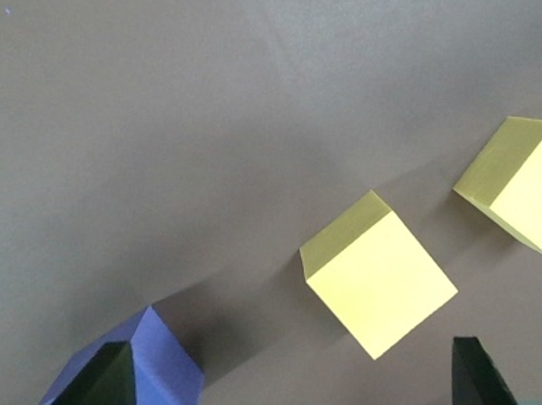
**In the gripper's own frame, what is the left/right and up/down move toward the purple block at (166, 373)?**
Left: 80 mm; down: 82 mm

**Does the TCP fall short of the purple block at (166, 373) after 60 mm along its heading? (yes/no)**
Yes

